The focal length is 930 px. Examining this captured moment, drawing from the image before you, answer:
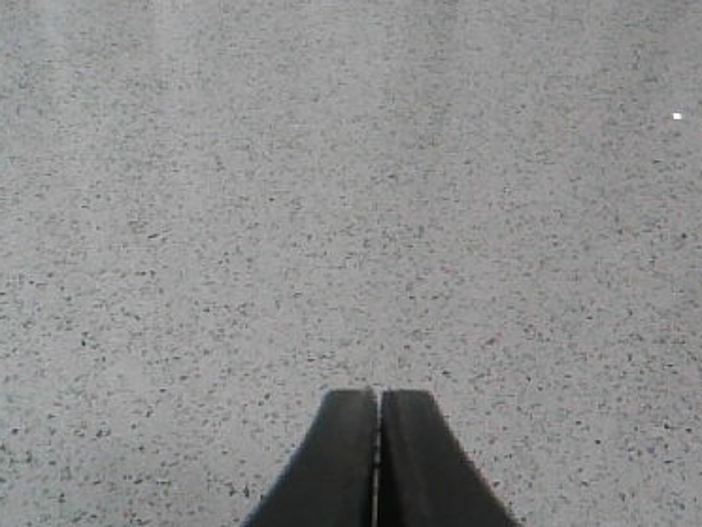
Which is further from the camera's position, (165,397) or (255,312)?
(255,312)

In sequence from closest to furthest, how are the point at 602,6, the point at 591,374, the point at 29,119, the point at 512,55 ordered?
1. the point at 591,374
2. the point at 29,119
3. the point at 512,55
4. the point at 602,6

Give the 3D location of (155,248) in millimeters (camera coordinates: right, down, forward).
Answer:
(-94, -7, 452)

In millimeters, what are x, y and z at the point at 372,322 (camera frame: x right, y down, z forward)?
(10, 27, 424)

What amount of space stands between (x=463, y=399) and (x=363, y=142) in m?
0.178

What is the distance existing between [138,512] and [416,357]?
0.132m

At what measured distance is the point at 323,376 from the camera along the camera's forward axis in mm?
402

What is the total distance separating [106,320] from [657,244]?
26.9cm

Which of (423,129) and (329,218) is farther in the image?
(423,129)

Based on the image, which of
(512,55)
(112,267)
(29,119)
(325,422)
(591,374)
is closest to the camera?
(325,422)

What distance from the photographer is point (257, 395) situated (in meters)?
0.394

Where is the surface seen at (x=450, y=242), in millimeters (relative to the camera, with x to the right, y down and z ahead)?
(49, -10, 461)

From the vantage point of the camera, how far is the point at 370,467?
0.312 ft

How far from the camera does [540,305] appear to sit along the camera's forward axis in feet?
1.423

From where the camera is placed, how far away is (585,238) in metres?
0.466

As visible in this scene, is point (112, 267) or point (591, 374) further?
point (112, 267)

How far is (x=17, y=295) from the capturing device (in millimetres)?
430

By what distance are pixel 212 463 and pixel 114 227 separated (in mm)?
147

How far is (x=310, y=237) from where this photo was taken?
462 millimetres

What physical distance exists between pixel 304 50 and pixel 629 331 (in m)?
0.274

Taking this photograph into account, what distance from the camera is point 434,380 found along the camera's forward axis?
402 millimetres

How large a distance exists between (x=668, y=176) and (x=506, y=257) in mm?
117

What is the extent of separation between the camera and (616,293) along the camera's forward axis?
0.440 metres
